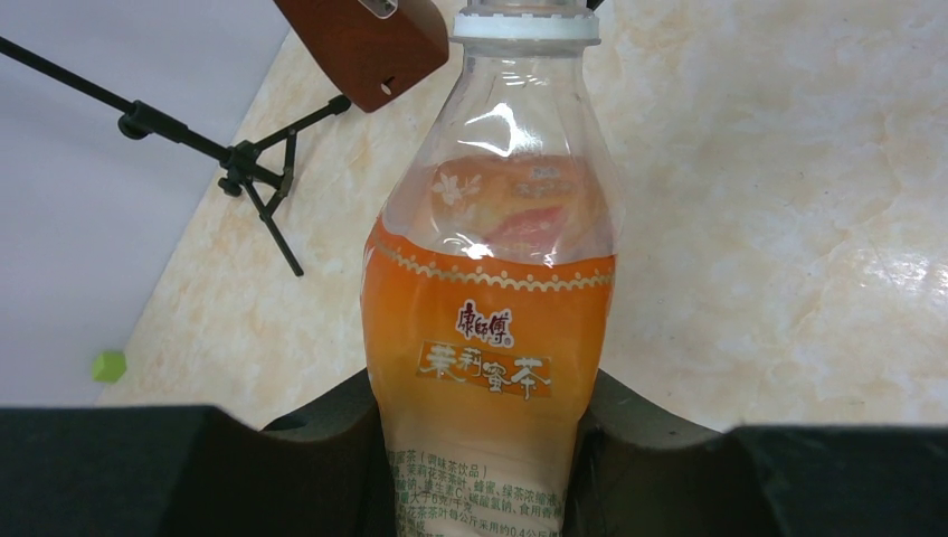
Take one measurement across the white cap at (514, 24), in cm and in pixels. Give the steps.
True size ≈ 2.6 cm
Edges: (455, 23), (598, 26)
Size in pixels = √((598 - 455)² + (26 - 23)²) = 143 px
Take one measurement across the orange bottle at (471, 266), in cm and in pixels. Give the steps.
True size ≈ 4.7 cm
Edges: (366, 252), (612, 285)
Size in pixels = √((612 - 366)² + (285 - 252)²) = 248 px
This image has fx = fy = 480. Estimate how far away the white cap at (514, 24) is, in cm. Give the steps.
Depth = focal length × true size / size in pixels = 480 × 2.6 / 143 = 8.7 cm
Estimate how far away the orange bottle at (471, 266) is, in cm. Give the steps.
Depth = focal length × true size / size in pixels = 480 × 4.7 / 248 = 9.1 cm
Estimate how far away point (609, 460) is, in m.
0.067
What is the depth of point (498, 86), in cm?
8.7
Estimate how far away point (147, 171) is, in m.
0.559
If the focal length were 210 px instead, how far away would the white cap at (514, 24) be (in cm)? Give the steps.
Depth = focal length × true size / size in pixels = 210 × 2.6 / 143 = 3.8 cm
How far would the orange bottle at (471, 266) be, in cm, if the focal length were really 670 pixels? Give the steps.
Depth = focal length × true size / size in pixels = 670 × 4.7 / 248 = 12.7 cm
